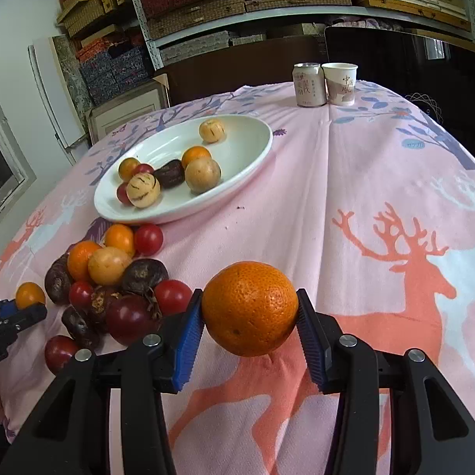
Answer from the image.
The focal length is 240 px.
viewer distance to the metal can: 0.39m
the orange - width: 0.04m
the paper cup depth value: 0.37m
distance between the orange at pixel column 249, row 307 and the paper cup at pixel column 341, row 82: 0.46m
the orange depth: 0.10m
